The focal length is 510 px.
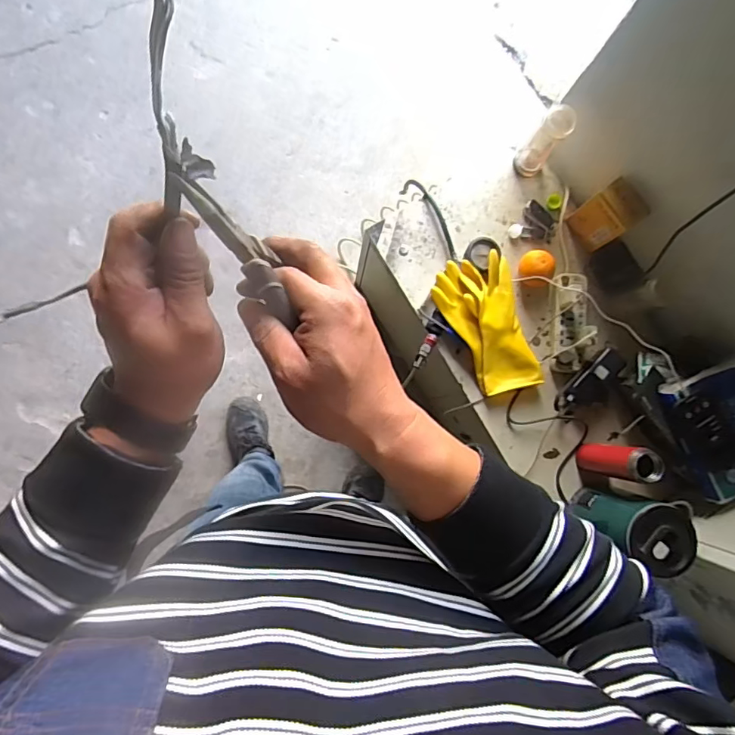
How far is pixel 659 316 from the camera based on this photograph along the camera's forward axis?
87.2 centimetres

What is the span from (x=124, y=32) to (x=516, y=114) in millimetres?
996

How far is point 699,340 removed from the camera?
0.793 m

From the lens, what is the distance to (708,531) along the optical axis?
70.9 centimetres

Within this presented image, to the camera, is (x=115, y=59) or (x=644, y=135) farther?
(x=115, y=59)

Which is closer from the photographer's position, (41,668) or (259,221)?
(41,668)

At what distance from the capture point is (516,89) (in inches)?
49.71

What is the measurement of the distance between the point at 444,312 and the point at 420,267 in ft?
0.346

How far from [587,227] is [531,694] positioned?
0.820m

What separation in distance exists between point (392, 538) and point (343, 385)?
5.66 inches

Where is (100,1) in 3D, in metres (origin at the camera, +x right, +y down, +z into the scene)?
(-0.650, -0.893, 1.241)

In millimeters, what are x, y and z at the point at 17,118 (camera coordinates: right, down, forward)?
(-815, -580, 1186)

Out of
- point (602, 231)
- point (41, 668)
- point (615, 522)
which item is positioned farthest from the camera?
point (602, 231)

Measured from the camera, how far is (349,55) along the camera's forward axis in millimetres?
1288

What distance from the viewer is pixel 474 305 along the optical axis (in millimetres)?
912

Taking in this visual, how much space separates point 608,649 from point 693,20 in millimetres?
781

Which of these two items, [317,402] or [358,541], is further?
[358,541]

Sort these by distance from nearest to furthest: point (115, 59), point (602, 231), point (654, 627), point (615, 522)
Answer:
1. point (654, 627)
2. point (615, 522)
3. point (602, 231)
4. point (115, 59)

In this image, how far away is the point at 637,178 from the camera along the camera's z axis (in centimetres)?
82.0

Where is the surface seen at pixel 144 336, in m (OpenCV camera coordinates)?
(-0.123, -0.017, 0.280)

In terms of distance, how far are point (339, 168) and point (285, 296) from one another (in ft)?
3.542

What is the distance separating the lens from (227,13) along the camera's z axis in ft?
4.236

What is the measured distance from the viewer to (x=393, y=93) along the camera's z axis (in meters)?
1.284
